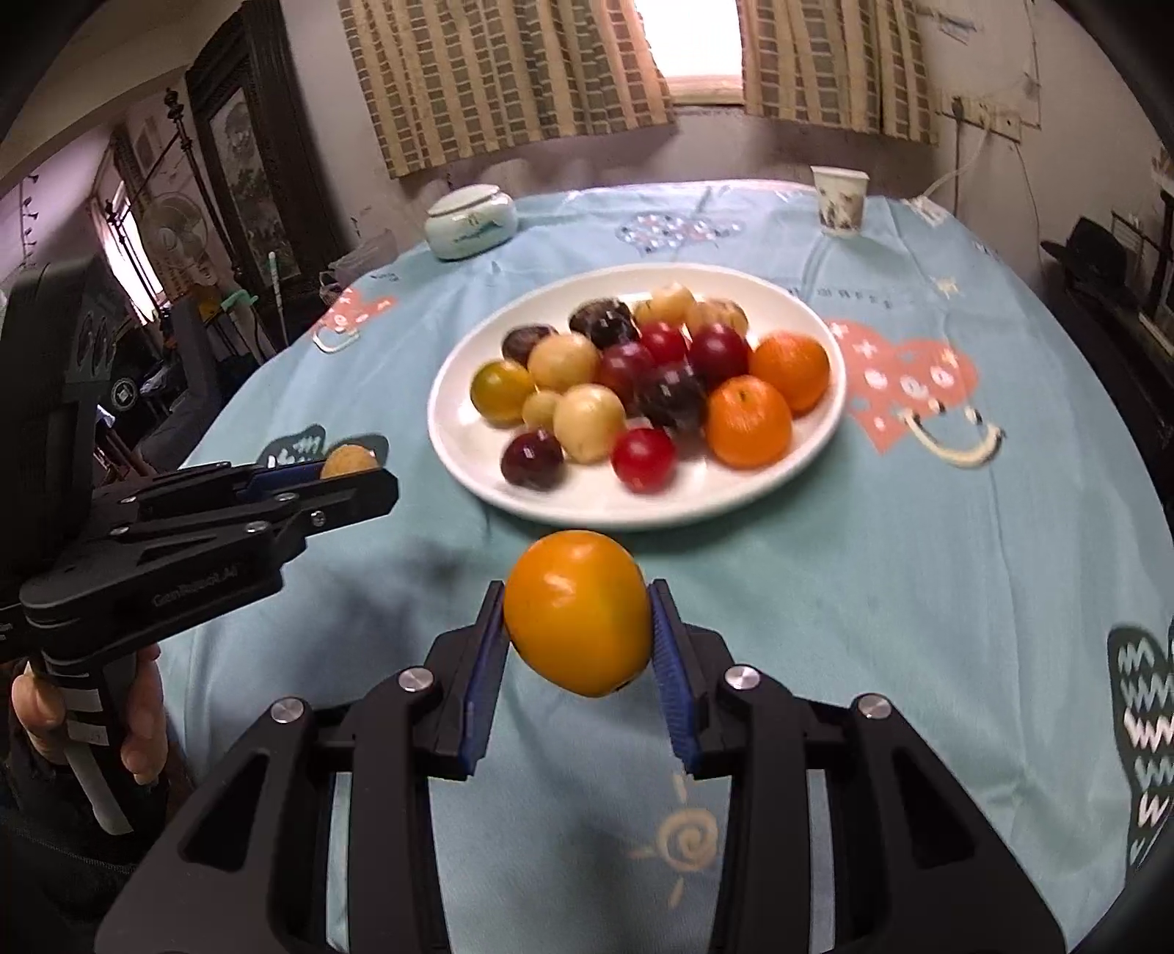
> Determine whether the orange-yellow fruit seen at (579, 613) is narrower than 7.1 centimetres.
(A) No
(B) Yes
(B)
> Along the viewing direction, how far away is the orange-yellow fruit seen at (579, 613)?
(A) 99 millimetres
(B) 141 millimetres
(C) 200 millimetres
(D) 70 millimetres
(A)
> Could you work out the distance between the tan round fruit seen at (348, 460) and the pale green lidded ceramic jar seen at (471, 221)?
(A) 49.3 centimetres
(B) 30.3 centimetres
(A)
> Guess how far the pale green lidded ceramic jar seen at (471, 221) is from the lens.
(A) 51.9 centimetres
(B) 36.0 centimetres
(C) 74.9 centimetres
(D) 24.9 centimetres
(A)
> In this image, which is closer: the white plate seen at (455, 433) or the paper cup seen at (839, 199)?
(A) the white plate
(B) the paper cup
(A)
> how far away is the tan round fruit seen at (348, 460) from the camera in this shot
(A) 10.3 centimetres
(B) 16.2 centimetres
(B)
